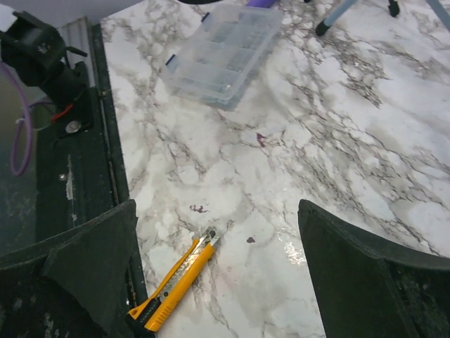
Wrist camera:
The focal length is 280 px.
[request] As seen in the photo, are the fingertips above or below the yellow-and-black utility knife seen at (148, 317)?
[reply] The fingertips appear above the yellow-and-black utility knife seen at (148, 317) in the photo.
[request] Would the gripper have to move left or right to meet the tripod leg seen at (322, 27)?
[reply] That's right.
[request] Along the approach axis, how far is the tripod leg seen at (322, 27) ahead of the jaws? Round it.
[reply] 40cm along the approach axis.
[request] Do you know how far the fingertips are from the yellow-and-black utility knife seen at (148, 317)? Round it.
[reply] 22cm, roughly.
